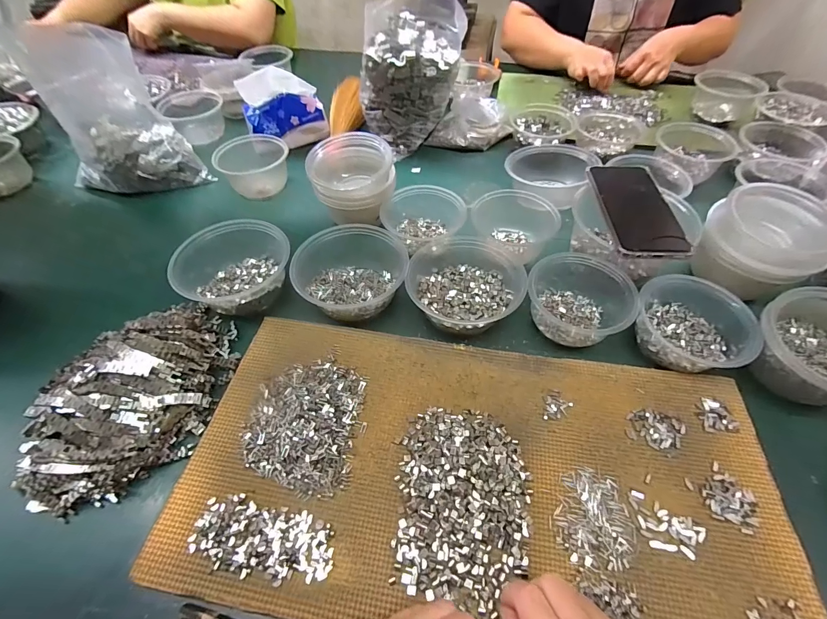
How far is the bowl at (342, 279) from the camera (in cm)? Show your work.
Endpoints: (289, 273), (406, 273)
Physical size ≈ 14.7 cm
Size in pixels = 406 - 289 = 117 px
Focal length ≈ 370 px
Distance = focal length * physical size / size in pixels = 370 * 14.7 / 117 = 46.5 cm
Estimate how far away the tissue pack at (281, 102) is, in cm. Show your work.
Endpoints: (269, 65), (295, 148)
Physical size ≈ 15.6 cm
Size in pixels = sqrt((295 - 269)^2 + (148 - 65)^2) = 87 px
Distance = focal length * physical size / size in pixels = 370 * 15.6 / 87 = 66.3 cm
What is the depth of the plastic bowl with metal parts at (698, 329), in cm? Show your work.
Endpoints: (634, 331), (762, 331)
Physical size ≈ 14.0 cm
Size in pixels = 762 - 634 = 128 px
Distance = focal length * physical size / size in pixels = 370 * 14.0 / 128 = 40.5 cm
